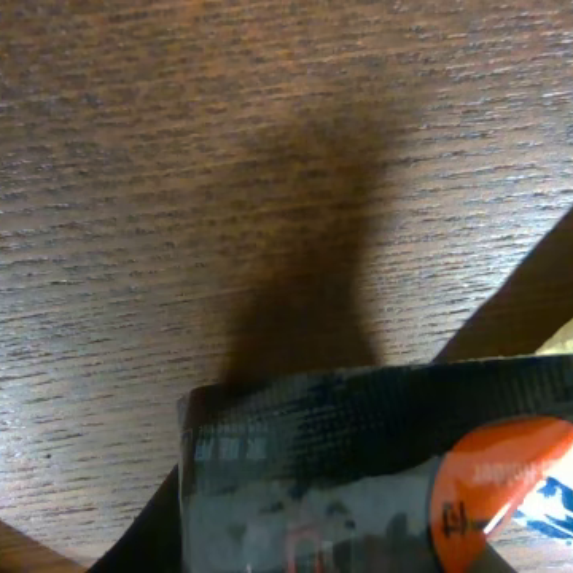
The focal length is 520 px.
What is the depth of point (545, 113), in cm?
6.9
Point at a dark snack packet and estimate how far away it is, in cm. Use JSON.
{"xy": [358, 470], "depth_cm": 5.4}
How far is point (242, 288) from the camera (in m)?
0.079
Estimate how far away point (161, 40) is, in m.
0.062
